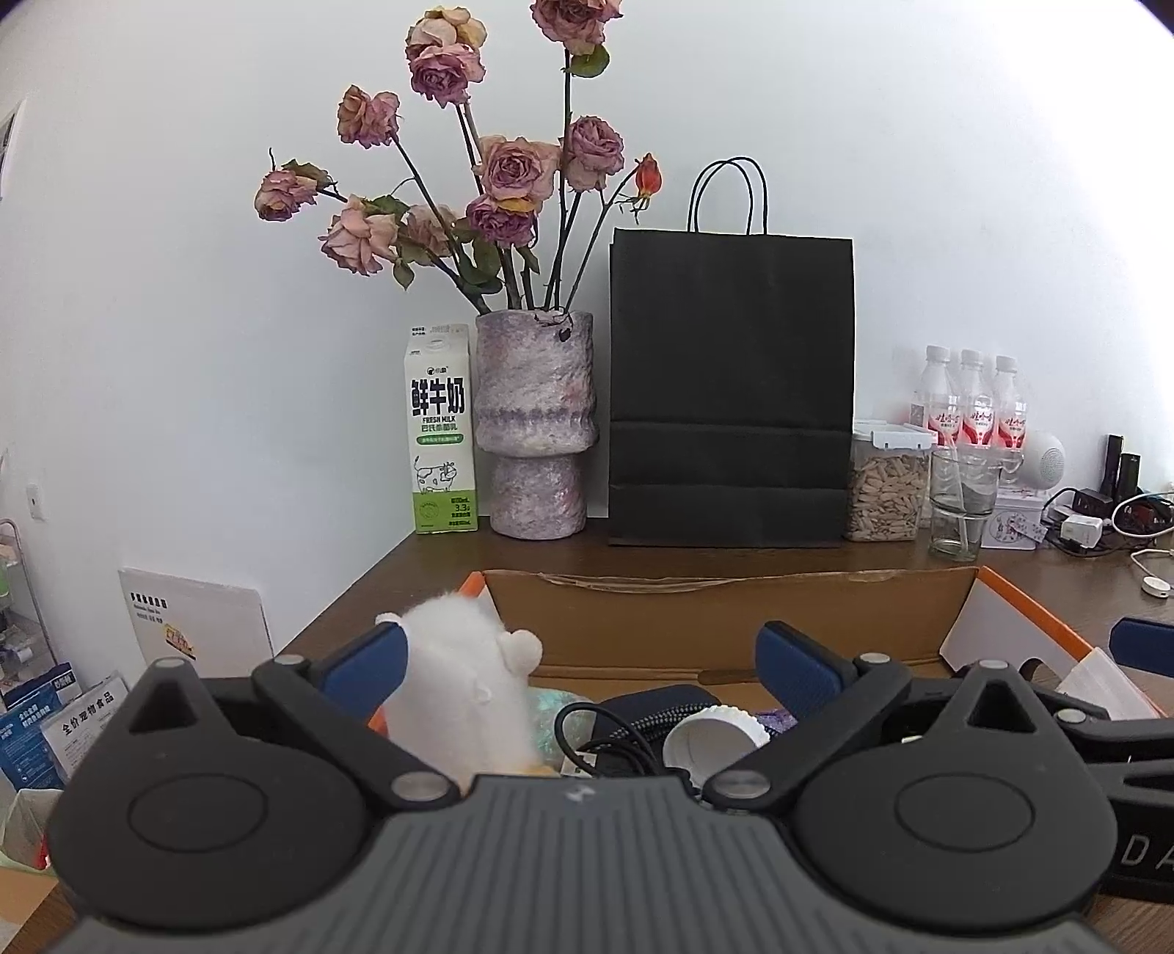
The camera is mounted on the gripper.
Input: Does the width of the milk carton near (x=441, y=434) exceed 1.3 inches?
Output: yep
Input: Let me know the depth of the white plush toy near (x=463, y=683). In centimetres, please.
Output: 16 centimetres
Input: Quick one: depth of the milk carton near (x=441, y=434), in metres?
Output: 0.59 metres
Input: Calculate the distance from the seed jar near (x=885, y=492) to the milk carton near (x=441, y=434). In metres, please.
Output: 0.49 metres
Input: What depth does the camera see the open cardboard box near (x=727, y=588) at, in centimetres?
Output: 31 centimetres
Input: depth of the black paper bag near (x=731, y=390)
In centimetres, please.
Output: 53 centimetres
